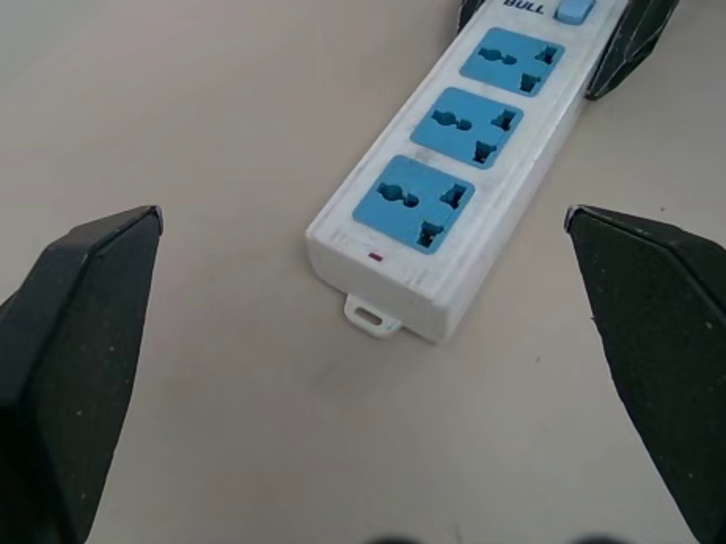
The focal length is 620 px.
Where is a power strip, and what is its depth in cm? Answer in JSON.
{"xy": [414, 230], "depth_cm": 21.9}
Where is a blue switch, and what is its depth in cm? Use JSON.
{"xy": [577, 5], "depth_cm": 26.6}
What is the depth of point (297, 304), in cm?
24.2
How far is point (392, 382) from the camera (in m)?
0.219
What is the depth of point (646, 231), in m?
0.082
